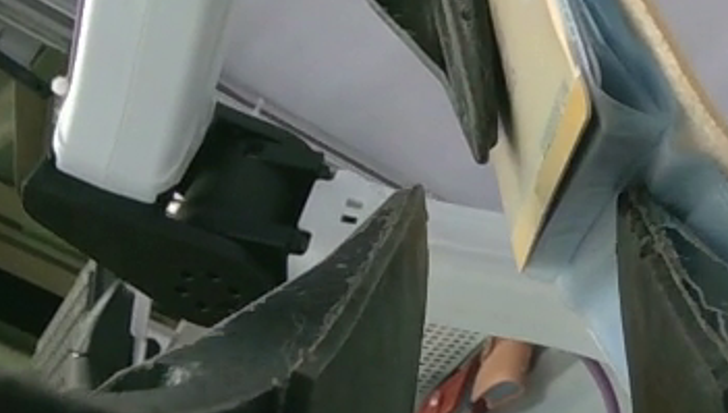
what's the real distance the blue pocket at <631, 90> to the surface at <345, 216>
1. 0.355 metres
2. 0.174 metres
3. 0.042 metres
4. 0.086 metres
1. 0.355 metres
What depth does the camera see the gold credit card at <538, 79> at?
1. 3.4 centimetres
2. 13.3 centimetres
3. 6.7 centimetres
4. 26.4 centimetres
2. 13.3 centimetres
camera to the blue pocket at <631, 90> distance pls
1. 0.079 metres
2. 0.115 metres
2. 0.115 metres
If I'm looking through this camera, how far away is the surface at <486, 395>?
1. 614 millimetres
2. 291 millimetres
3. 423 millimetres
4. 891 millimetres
4. 891 millimetres
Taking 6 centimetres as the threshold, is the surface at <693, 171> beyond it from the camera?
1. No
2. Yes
2. Yes
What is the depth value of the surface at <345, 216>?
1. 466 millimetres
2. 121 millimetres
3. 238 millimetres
1. 466 millimetres
